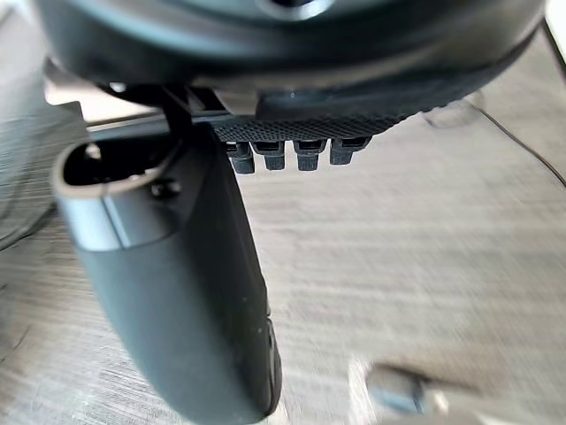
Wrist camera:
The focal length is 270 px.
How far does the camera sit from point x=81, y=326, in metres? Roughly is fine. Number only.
0.75
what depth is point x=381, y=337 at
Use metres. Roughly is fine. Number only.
0.54
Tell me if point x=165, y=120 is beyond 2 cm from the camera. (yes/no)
yes
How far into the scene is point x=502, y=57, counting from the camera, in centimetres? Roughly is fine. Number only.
5
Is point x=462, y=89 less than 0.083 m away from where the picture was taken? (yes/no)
yes
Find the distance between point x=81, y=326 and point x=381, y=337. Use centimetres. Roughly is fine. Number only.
80
